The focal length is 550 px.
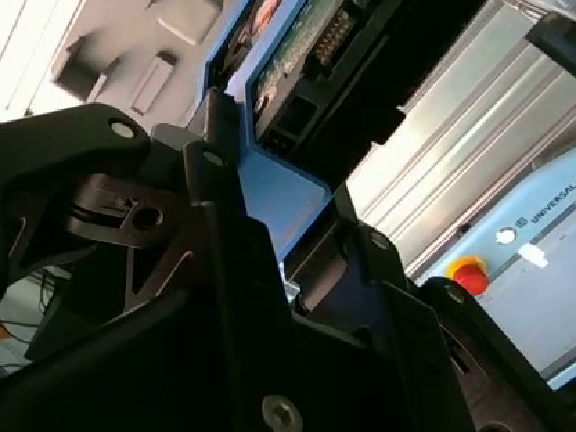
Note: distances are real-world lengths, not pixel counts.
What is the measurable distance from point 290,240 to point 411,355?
0.055m

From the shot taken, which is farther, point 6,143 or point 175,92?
point 175,92

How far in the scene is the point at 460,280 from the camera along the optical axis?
0.510 metres

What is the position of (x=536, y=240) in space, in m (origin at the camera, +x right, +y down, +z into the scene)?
(0.221, 0.021, 0.518)

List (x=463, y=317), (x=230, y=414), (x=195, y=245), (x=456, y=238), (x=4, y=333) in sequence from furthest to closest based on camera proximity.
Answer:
(x=4, y=333)
(x=456, y=238)
(x=463, y=317)
(x=195, y=245)
(x=230, y=414)

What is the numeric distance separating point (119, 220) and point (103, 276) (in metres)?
1.331

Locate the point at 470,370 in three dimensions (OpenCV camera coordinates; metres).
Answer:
(0.037, 0.031, 0.118)

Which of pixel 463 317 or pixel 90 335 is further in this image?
pixel 463 317

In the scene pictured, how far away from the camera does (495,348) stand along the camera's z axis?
0.390 ft

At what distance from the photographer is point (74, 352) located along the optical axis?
0.223ft

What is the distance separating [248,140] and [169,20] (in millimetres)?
200

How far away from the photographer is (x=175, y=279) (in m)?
0.098

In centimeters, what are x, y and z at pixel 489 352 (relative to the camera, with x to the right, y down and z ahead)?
(4.0, 2.8, 11.7)

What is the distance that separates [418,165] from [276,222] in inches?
15.64

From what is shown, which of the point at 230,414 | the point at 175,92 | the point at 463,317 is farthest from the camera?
the point at 175,92

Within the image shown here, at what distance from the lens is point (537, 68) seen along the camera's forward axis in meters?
0.469

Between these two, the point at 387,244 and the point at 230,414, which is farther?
the point at 387,244

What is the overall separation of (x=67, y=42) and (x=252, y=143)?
0.377 meters

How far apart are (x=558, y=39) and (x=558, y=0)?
39mm

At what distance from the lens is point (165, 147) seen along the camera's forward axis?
11.8cm

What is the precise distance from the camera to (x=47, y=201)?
0.307ft

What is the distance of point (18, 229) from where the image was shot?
9.1cm

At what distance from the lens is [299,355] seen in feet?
0.264
